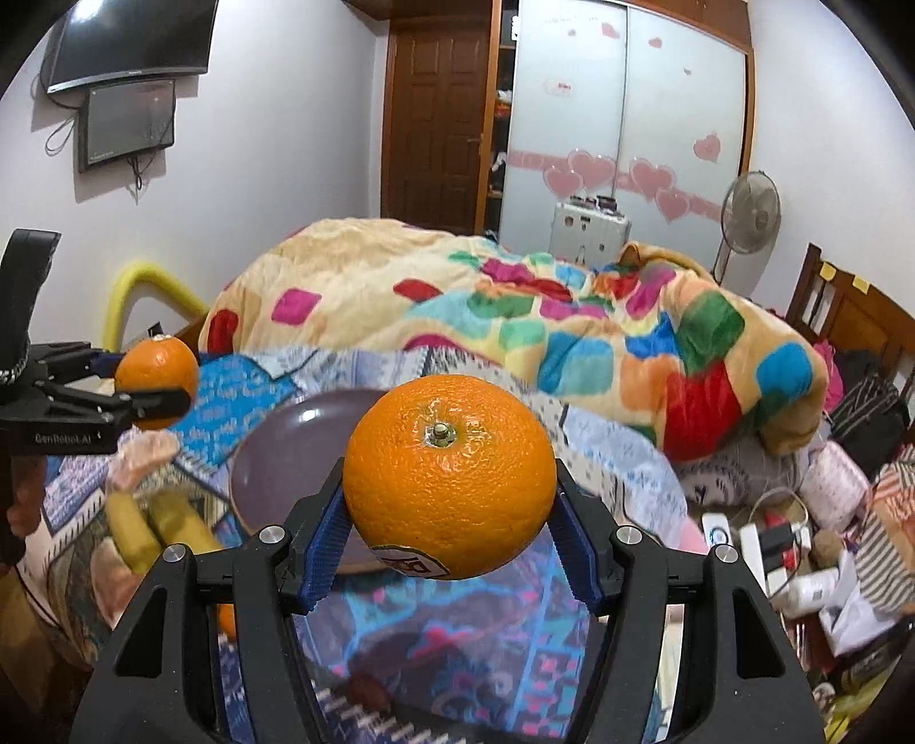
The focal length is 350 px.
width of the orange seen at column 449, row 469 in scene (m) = 0.057
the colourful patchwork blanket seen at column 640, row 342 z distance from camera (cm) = 59.5
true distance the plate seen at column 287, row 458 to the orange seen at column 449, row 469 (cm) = 24.6
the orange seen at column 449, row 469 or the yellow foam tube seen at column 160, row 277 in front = orange
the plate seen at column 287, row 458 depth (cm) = 27.8
